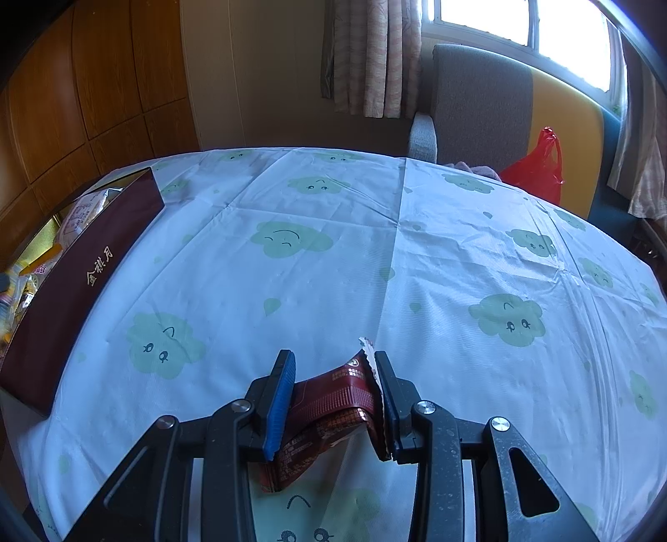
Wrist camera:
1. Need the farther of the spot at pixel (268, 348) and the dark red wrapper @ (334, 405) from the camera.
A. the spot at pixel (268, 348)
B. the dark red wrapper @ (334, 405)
A.
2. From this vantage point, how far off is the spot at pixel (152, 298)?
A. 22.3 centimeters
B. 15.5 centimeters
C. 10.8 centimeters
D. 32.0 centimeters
B.
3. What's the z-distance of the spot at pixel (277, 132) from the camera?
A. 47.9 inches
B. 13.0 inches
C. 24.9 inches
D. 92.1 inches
A.
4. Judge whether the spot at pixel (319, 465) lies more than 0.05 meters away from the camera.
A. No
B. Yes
B.
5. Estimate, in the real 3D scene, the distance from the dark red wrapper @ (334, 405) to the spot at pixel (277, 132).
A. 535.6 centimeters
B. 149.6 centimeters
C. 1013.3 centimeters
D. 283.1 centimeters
B.
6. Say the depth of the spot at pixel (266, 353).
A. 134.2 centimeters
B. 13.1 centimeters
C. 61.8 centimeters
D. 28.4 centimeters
B.
